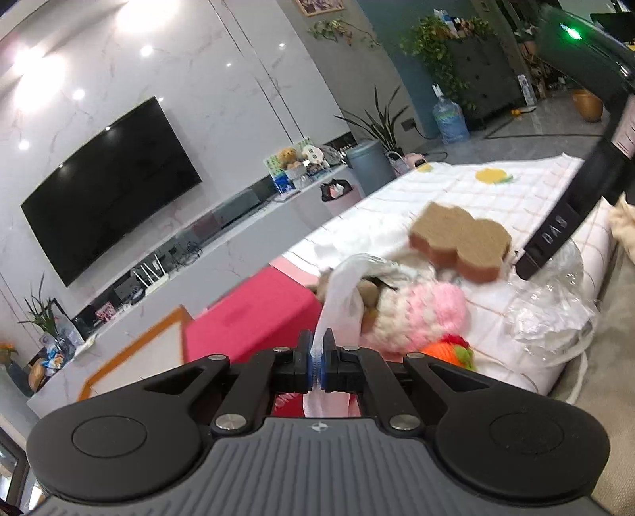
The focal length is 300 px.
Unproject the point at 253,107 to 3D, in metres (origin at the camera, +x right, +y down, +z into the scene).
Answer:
(-0.438, -1.074, 1.764)

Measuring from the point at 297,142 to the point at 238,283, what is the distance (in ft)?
3.449

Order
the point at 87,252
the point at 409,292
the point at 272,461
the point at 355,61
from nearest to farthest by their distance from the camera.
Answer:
1. the point at 272,461
2. the point at 409,292
3. the point at 87,252
4. the point at 355,61

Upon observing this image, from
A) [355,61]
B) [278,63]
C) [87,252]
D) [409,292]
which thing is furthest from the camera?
[355,61]

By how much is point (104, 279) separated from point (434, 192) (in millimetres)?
1979

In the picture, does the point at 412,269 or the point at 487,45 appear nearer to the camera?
the point at 412,269

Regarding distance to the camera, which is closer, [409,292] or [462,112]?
[409,292]

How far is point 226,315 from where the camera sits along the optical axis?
9.87 inches

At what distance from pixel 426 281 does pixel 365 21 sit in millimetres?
2692

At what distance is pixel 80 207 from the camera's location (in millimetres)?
1359

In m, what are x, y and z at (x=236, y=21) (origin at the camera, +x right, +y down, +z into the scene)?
(-0.595, -1.770, 1.531)

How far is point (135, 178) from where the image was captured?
1481mm

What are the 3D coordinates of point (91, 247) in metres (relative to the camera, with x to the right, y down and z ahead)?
(-1.419, -0.117, 1.444)

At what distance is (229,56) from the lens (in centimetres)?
160.0

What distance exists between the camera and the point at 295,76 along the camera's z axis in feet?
5.972

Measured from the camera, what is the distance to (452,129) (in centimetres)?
218.2

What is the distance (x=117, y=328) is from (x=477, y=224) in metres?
1.885

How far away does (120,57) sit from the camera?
127.6cm

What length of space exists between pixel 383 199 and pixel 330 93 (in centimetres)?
172.7

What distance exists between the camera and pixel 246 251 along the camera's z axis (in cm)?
171.8

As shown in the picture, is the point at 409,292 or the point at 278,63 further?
the point at 278,63

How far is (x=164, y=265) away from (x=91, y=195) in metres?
0.682

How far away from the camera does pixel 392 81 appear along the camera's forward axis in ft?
6.971
